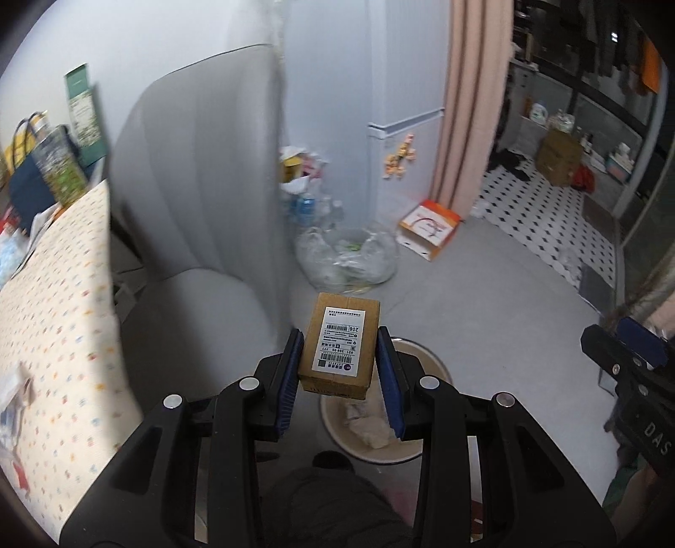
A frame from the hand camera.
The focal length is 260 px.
Prompt: What's the camera's distance to the white shipping label @ <339, 345>? Tell me briefly.
Response: 112 mm or so.

Prompt: What's the camera's distance to the spot at pixel <495, 94>? Tell me briefly.
Response: 683 mm or so.

Prompt: What's the camera's distance to the spot at pixel <272, 114>? Tell me briefly.
Response: 265 mm or so.

Prompt: What's the camera's distance to the grey upholstered chair @ <198, 177>? Tell me briefly.
Response: 419 mm or so.

Prompt: What's the camera's distance to the round cream-coloured trash bin @ <415, 450>? Tell me briefly.
Response: 361 mm or so.

Prompt: What's the camera's distance to the spot at pixel <359, 208>? Tell me briefly.
Response: 1027 mm or so.

